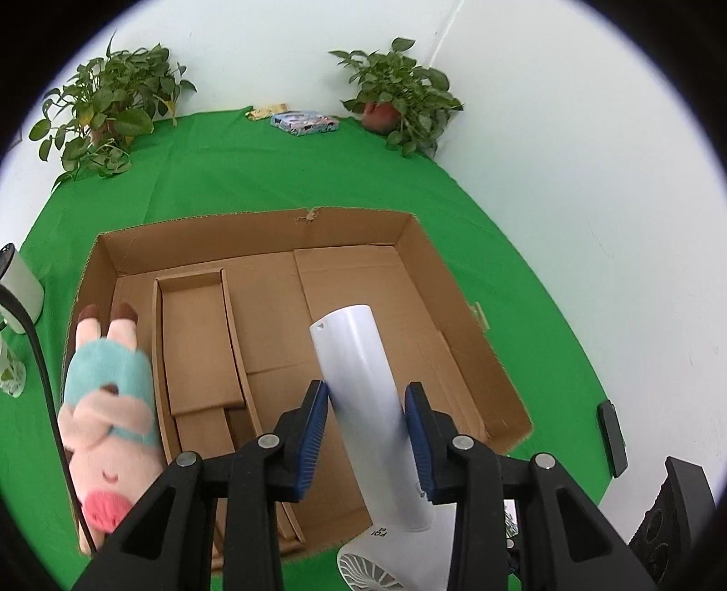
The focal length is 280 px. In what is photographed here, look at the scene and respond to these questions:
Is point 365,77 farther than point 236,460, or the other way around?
point 365,77

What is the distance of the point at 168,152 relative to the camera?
458mm

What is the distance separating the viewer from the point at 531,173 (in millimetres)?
569

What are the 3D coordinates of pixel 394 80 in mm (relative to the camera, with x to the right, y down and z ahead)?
(87, -711, 625)

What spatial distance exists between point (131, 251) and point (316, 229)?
254mm

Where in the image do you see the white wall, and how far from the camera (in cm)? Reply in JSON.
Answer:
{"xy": [500, 113], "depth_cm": 58.4}

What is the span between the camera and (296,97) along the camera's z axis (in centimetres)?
75.1

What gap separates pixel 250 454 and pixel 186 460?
0.069ft

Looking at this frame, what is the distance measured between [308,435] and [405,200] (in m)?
0.60

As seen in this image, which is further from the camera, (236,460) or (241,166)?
(241,166)

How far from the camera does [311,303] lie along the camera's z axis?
34.2cm

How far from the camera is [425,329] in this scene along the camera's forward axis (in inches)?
14.79

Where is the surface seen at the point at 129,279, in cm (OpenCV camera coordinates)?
(-31.3, -4.7, 27.0)

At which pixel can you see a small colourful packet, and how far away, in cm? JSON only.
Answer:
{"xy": [306, 123], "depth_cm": 65.4}

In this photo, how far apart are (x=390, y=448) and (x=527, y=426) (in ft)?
0.81

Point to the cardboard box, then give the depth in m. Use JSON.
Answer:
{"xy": [472, 328], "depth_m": 0.329}

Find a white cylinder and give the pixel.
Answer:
(20, 291)

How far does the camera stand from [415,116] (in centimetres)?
70.2

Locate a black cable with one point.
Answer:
[32, 336]

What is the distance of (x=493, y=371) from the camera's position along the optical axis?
30.5 centimetres

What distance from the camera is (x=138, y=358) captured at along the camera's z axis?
0.17 meters

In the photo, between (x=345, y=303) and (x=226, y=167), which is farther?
(x=226, y=167)

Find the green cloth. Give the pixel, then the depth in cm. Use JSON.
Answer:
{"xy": [254, 177], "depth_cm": 47.5}
